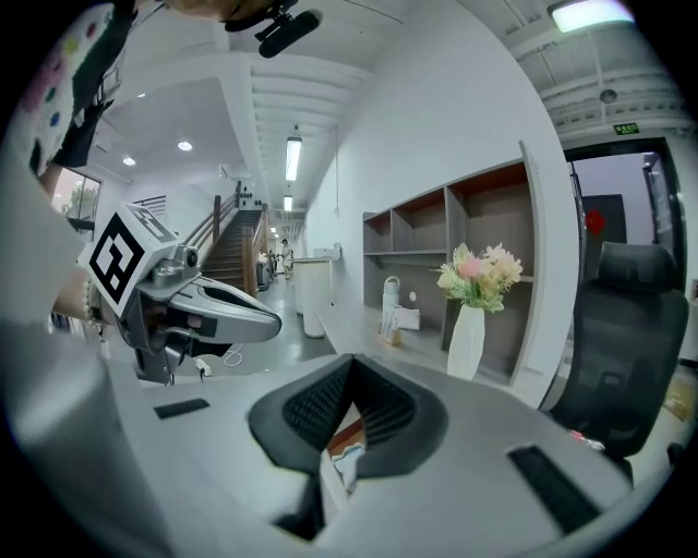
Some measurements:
### What's the camera depth reading for the point at (298, 352)? Reply in plain English.
It's roughly 1.26m from the lens.

### What depth would a depth sensor at the camera report for the point at (317, 159)? Reply in plain English.
Depth: 2.63m.

### Tell me the distance from the viewpoint to the point at (319, 278). Reply in plain English.
I'd say 1.45m.

